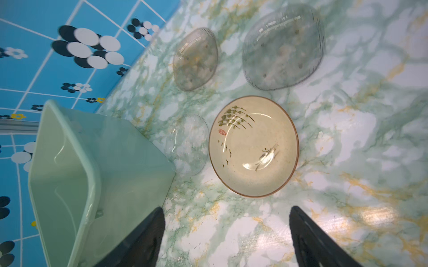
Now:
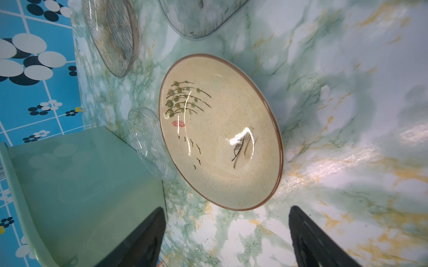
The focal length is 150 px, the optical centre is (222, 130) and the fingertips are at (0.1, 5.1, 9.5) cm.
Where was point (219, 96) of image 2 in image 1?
[260, 122]
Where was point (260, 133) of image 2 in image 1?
[282, 148]
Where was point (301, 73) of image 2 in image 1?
[310, 123]
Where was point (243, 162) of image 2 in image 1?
[264, 166]
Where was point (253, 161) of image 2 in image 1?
[272, 166]
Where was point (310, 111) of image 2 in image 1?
[312, 142]
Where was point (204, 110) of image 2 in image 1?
[246, 128]
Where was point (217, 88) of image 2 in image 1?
[261, 118]
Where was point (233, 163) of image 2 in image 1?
[256, 166]
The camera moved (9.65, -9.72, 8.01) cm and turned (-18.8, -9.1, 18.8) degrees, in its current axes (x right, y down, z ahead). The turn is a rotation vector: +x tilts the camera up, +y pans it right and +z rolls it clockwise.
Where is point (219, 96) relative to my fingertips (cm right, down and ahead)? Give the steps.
Match in image 1: (260, 122)
Lens distortion: small
Without the rotation = (260, 122) rotated by (18.8, 9.1, -18.8) degrees = (277, 50)
Shift in x = 277 − 219 = 58 px
Pixels from centre = 277 − 222 = 55 px
Depth = (focal length × move right − pixels from centre × move ahead) / shift = (150 × 9.65 − 55 × 8.01) / 58 = (1447.5 − 440.55) / 58 = 1006.95 / 58 = 17.4 cm
Right of the camera ≈ -0.3 cm
Down from the camera ≈ -3.8 cm
Offset = (right, down, depth) − fingertips = (-0.3, -3.8, 17.4) − (0.1, 5.1, 9.5) = (-0.4, -8.9, 7.9) cm
Would the fingertips close on that exact spot? no
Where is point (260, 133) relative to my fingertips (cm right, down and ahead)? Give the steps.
Match in image 1: (282, 148)
Lens distortion: small
Without the rotation = (282, 148) rotated by (18.8, 9.1, -18.8) degrees = (309, 71)
Shift in y = 71 − 133 = -62 px
Pixels from centre = 71 − 130 = -59 px
Depth = (focal length × move down − pixels from centre × move ahead) / shift = (150 × (-9.72) − (-59) × 8.01) / (-62) = (-1458 − (-472.59)) / (-62) = -985.41 / (-62) = 15.9 cm
Right of the camera = (x − centre x) × depth / focal length = (260 − 222) × 15.9 / 150 = 4.0 cm
Down from the camera = (y − centre y) × depth / focal length = (133 − 130) × 15.9 / 150 = 0.3 cm
Offset = (right, down, depth) − fingertips = (4.0, 0.3, 15.9) − (0.1, 5.1, 9.5) = (3.9, -4.8, 6.4) cm
Would the fingertips close on that exact spot? no
